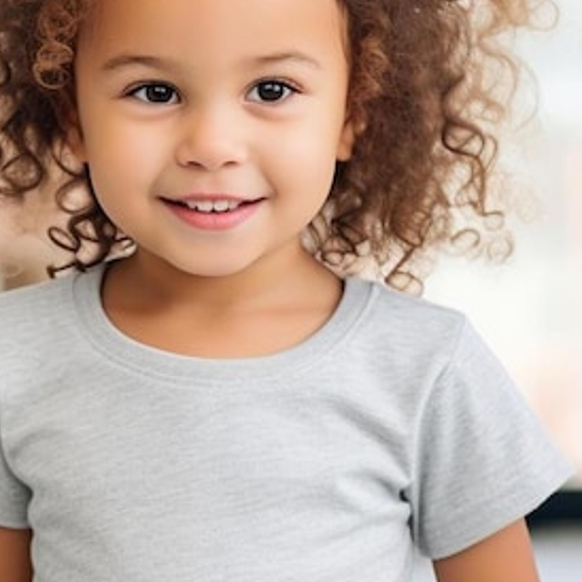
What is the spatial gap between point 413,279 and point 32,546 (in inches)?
9.9

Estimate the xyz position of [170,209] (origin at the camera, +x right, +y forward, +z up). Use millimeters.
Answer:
(-49, 961, 33)

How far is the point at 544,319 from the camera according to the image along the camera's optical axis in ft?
15.7

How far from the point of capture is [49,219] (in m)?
1.23

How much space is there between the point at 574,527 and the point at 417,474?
12.3 ft

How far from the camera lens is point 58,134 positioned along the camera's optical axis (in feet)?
3.51

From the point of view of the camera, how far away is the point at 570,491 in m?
4.71

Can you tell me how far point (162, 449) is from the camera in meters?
0.96

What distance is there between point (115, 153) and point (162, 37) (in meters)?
0.05

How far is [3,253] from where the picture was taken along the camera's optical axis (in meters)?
2.04

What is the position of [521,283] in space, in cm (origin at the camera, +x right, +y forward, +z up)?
(47, 477, 1)

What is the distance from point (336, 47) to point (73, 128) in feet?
0.42

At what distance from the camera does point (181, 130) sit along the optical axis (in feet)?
3.13

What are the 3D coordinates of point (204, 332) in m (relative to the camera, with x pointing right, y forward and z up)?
(-0.04, 1.00, -0.02)

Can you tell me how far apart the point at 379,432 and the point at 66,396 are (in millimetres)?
132

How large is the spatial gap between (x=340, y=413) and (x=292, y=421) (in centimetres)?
2

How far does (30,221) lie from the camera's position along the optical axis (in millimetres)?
1161

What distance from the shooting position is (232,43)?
0.95m
